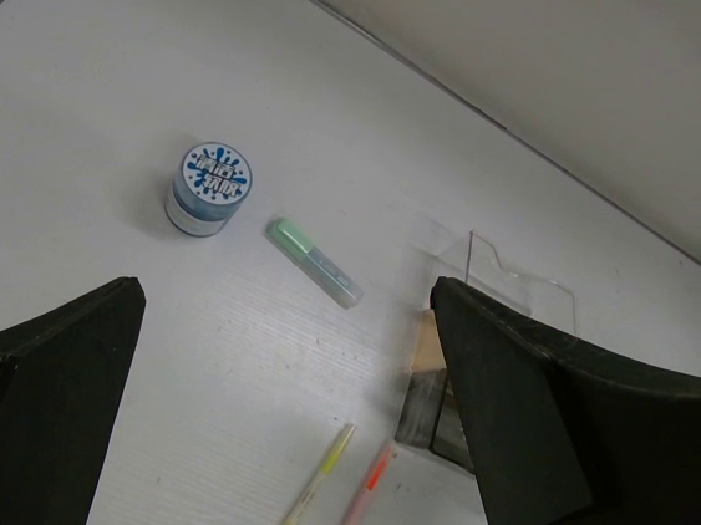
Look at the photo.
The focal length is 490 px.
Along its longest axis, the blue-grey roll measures 4 in.
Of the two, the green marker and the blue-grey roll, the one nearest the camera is the blue-grey roll.
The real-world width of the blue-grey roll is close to 2 in.
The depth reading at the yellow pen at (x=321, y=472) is 17 in.
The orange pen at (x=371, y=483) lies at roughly 17 in from the camera.
